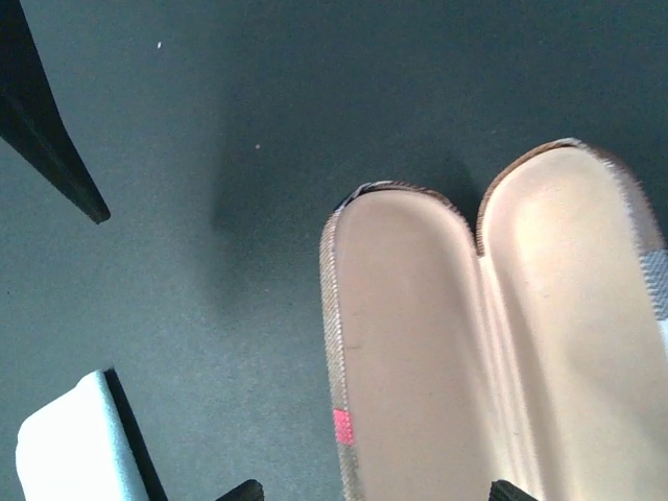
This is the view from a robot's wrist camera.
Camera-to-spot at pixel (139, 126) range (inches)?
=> 9.2 inches.
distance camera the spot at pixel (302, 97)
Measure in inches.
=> 8.0 inches.
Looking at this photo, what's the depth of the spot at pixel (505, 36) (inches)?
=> 6.8 inches.
